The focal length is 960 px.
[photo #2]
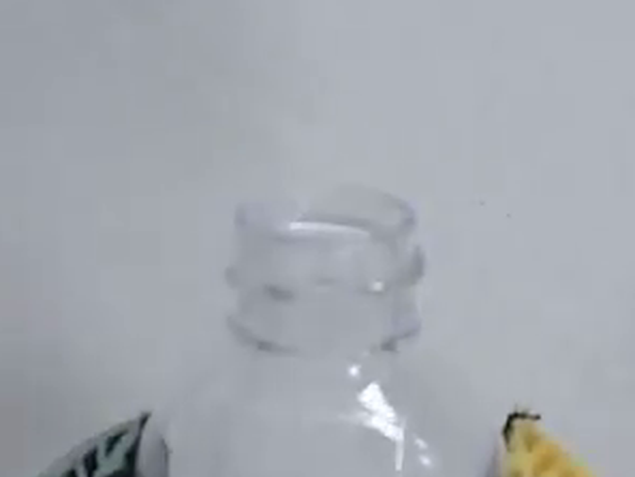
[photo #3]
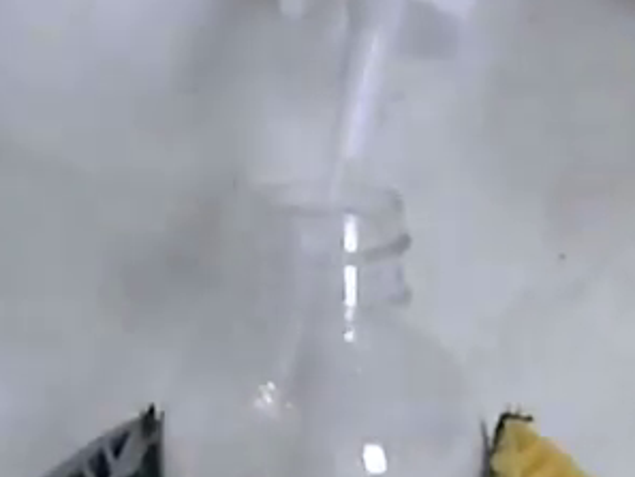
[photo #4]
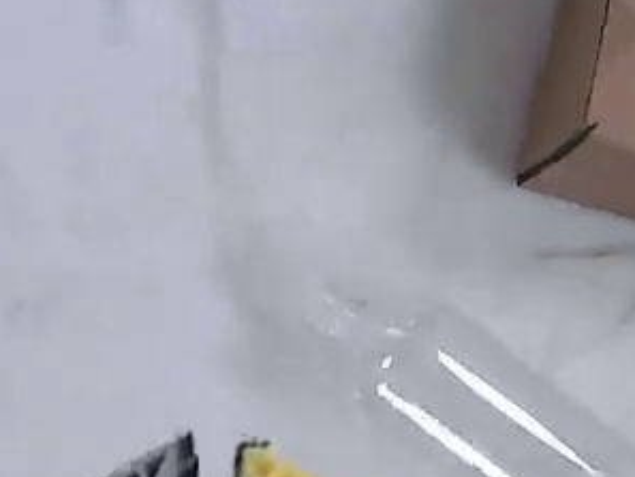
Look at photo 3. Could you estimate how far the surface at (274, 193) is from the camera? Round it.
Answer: 15 centimeters
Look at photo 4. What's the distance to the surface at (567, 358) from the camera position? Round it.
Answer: 27 centimeters
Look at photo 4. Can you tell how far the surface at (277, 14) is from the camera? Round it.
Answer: 29 centimeters
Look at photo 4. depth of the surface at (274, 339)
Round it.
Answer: 27 centimeters
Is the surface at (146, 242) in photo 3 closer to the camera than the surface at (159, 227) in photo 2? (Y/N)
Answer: Y
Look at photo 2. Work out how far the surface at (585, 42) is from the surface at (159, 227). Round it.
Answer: 10 centimeters
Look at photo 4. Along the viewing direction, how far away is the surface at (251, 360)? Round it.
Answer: 27 centimeters
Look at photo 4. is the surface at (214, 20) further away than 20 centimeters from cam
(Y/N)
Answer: Y
